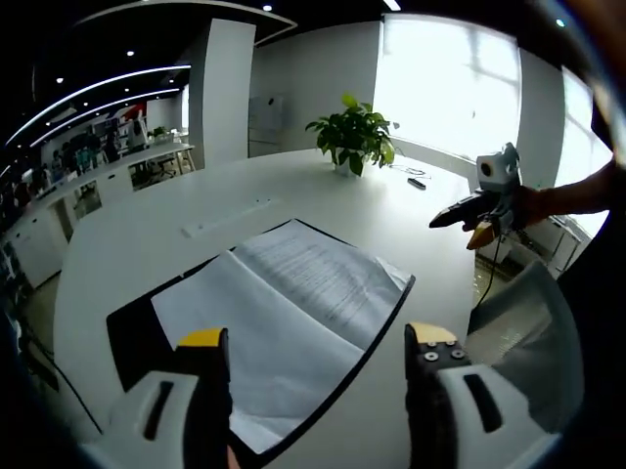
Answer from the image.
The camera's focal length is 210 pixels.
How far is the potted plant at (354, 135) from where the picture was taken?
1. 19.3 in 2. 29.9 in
2
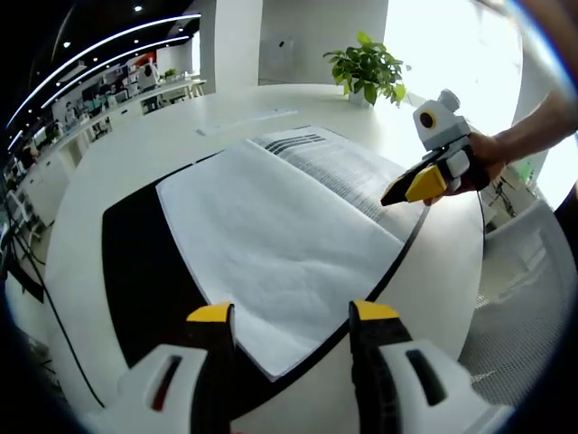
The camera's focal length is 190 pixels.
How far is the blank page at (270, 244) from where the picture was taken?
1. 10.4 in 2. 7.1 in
2
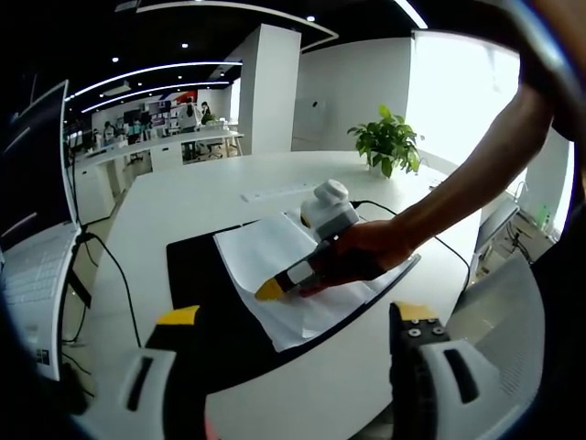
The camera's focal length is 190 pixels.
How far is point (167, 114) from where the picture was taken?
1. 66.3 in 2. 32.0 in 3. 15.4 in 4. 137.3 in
4
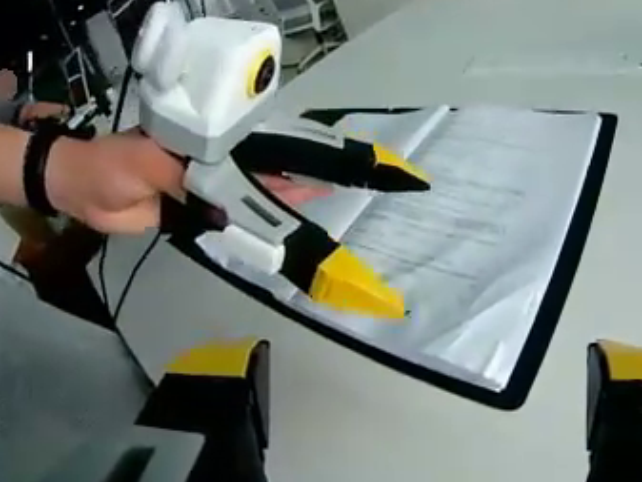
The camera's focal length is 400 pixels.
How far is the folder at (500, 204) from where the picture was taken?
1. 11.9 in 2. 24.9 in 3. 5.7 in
1
